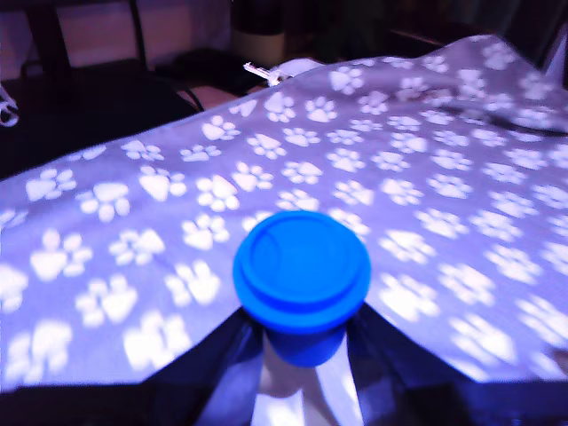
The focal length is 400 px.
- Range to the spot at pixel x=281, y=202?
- The spot at pixel x=281, y=202 has a depth from the camera of 30.2 cm.
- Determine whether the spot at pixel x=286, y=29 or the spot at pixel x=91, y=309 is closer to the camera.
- Depth-wise, of the spot at pixel x=286, y=29 and the spot at pixel x=91, y=309, the nearer is the spot at pixel x=91, y=309.
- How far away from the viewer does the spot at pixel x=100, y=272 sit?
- The distance from the camera to the spot at pixel x=100, y=272 is 24.0 cm.
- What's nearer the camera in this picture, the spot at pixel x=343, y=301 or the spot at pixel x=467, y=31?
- Weighing the spot at pixel x=343, y=301 against the spot at pixel x=467, y=31 for camera distance, the nearer is the spot at pixel x=343, y=301.
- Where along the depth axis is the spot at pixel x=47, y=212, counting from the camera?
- The estimated depth of the spot at pixel x=47, y=212 from the camera is 25.1 cm.
